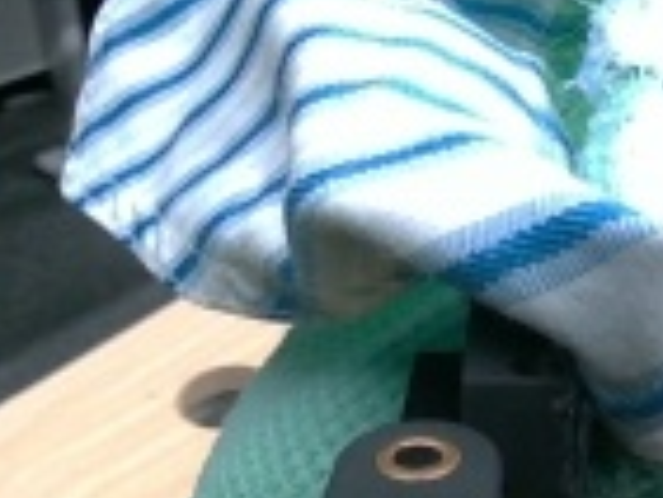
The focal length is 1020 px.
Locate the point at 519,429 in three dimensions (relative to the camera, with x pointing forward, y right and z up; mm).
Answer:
(78, 15, -14)

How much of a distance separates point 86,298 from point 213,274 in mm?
1699

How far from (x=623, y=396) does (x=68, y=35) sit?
191.2cm

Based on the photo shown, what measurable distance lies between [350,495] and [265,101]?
0.156 ft

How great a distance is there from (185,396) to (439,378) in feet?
1.553

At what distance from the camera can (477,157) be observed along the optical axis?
82 millimetres

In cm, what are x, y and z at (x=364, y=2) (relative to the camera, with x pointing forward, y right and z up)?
(9.7, 0.3, 2.3)

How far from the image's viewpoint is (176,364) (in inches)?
22.67

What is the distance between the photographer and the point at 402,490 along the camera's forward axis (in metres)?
0.069

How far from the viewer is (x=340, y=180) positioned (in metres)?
0.085

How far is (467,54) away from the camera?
3.75 inches

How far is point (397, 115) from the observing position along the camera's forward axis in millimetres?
87

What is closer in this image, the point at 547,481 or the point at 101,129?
the point at 547,481

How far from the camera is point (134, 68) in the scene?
12.4cm

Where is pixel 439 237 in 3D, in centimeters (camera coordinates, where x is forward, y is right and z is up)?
(8.1, 0.9, 0.1)

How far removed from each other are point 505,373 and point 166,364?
0.509m

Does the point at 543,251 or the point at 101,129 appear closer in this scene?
the point at 543,251

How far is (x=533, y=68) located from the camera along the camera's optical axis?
101mm

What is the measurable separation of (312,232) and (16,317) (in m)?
1.724

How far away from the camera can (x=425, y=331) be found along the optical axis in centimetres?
10.2
